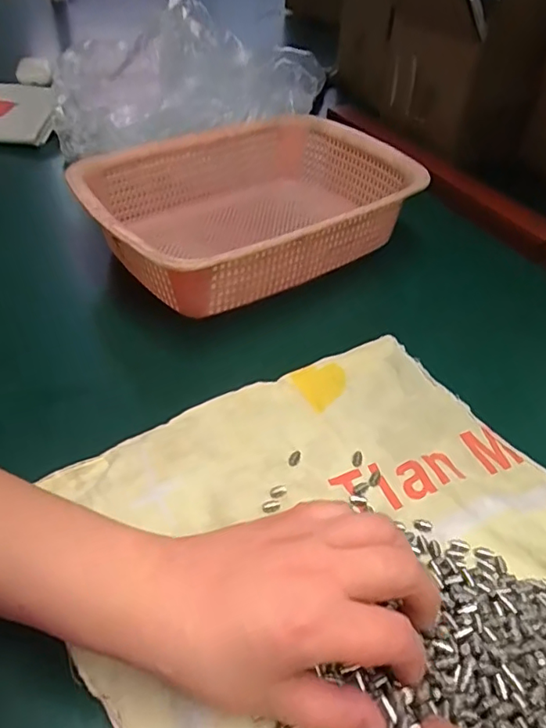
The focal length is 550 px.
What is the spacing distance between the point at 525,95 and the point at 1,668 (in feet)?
2.40

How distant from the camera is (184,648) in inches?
8.47

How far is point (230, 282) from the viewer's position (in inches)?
16.75

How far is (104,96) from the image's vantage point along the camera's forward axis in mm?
807

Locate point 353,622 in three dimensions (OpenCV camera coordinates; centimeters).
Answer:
(3.2, 10.2, 21.7)

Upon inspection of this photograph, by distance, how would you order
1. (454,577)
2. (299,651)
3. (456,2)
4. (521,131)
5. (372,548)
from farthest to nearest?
1. (521,131)
2. (456,2)
3. (454,577)
4. (372,548)
5. (299,651)

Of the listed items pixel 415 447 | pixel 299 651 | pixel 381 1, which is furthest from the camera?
pixel 381 1

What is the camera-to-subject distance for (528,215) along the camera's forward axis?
70.9cm

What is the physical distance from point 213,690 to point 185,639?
23 mm

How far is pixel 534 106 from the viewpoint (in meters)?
0.65

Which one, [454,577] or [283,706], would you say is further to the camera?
[454,577]

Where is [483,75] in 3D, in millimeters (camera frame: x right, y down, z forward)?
(235, -323, 614)

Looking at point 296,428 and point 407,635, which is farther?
point 296,428

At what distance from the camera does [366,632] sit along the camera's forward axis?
21.8 cm

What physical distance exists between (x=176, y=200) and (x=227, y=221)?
0.06 meters

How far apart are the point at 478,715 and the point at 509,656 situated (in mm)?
31

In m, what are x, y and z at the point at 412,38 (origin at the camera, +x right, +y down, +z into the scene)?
(0.181, -0.421, 0.709)

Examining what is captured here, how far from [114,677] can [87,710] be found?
0.02 meters

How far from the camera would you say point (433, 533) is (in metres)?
0.32

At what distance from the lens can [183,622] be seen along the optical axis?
0.713ft

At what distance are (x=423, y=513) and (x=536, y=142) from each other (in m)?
0.55

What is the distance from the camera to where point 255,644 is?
0.21 metres

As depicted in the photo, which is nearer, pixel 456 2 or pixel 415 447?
pixel 415 447
